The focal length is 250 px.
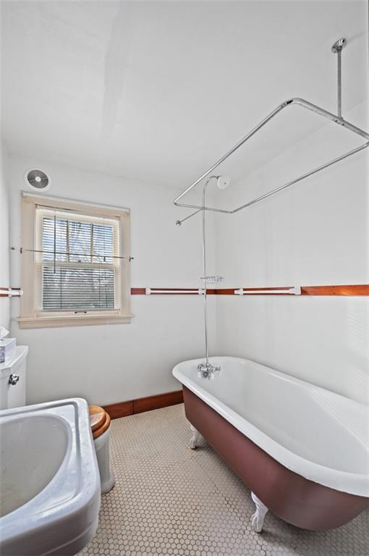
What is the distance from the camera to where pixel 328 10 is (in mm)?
1067

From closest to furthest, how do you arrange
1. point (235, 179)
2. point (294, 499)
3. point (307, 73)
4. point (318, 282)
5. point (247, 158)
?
point (294, 499) < point (307, 73) < point (318, 282) < point (247, 158) < point (235, 179)

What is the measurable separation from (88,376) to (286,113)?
8.59ft

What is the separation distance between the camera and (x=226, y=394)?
86.4 inches

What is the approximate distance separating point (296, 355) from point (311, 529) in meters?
1.07

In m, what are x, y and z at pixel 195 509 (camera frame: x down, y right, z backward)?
(1.30, 0.06, -1.39)

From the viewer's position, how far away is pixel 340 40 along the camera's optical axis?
119 cm

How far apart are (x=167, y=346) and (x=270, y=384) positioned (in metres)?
1.13

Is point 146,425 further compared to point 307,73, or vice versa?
point 146,425

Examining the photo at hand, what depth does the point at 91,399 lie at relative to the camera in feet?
7.54

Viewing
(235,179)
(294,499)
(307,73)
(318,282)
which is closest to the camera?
(294,499)

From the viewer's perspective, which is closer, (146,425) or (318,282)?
(318,282)

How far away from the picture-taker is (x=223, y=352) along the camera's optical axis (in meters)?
2.85

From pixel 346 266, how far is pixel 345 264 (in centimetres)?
2

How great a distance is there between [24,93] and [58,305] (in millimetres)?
1553

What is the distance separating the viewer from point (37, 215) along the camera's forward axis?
221 centimetres

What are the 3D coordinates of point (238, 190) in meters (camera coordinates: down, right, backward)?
(-0.95, 0.58, -2.69)

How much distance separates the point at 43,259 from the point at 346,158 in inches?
97.6

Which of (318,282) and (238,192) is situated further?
(238,192)

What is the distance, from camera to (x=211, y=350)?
2.96m

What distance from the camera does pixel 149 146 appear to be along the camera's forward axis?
2.02 m

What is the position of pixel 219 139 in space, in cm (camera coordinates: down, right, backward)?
(-109, 28, -195)

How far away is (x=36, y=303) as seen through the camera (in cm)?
216
